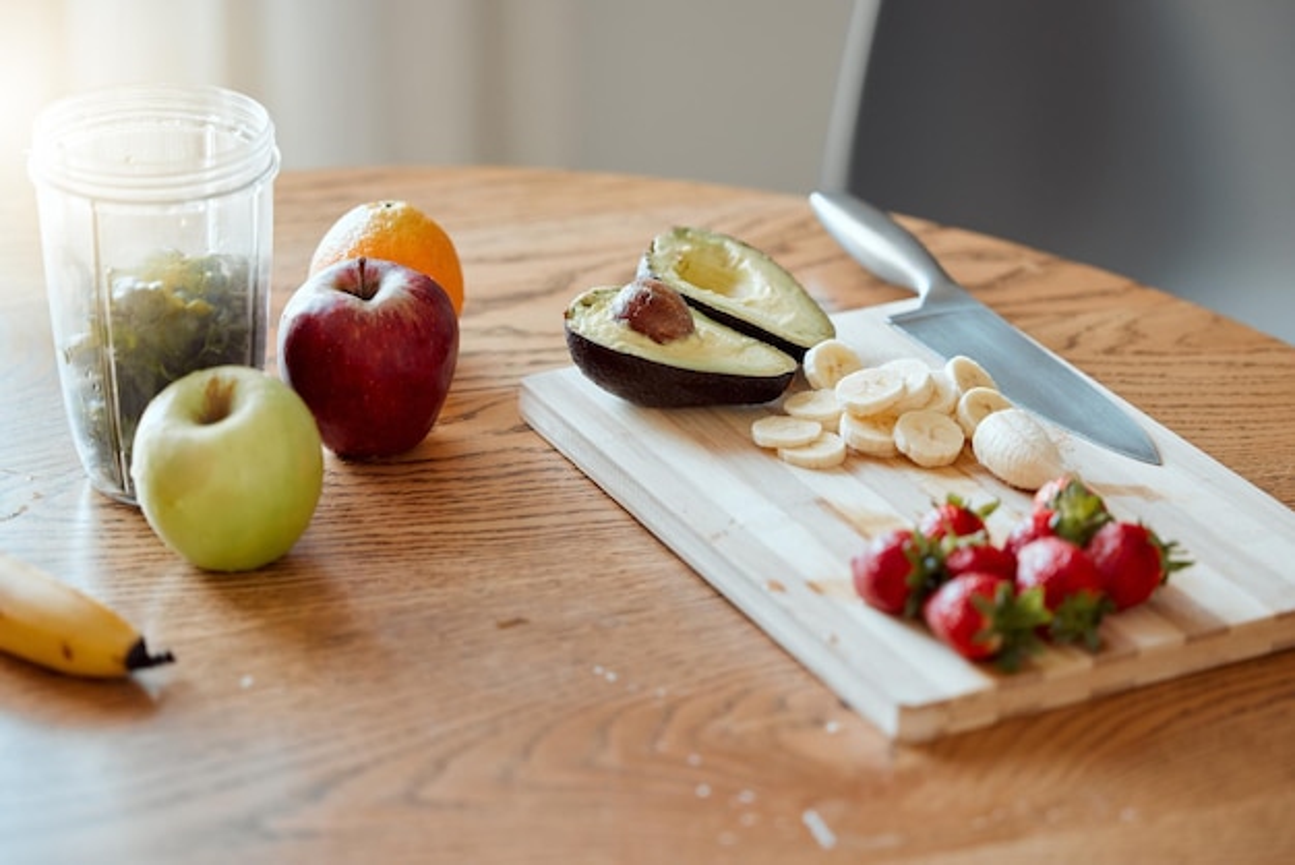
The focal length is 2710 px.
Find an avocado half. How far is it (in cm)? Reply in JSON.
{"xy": [673, 361], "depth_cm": 116.5}
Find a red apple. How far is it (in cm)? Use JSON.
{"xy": [371, 354], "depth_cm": 113.7}
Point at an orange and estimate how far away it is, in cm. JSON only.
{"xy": [394, 243], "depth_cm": 122.6}
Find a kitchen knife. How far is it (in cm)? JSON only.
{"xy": [975, 330], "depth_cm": 126.9}
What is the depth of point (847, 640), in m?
1.020
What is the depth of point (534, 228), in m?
1.417
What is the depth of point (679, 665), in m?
1.032
